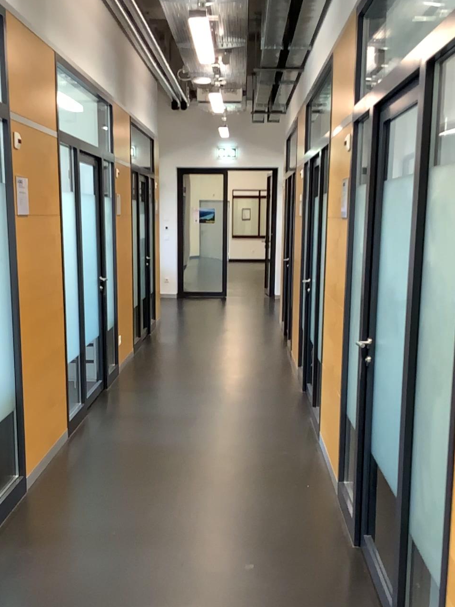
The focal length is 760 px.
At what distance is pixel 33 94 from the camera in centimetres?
442

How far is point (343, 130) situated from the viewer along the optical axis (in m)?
4.16

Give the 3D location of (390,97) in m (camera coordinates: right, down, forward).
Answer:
(0.58, -0.73, 2.77)

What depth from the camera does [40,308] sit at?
4.48m

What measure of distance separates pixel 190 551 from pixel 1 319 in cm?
164

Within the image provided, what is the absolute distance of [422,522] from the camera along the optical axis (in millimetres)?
2235

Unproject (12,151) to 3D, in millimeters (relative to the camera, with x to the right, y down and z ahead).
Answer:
(-1147, -806, 4072)

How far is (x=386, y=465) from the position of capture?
283 centimetres

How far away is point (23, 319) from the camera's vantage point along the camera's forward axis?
4.24 m

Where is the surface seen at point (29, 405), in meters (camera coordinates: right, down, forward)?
(-1.15, 0.59, 4.36)

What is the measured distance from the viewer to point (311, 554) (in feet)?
11.5

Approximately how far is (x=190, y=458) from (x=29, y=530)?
1.37 metres

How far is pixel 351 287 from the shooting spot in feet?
13.2

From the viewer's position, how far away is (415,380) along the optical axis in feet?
7.75
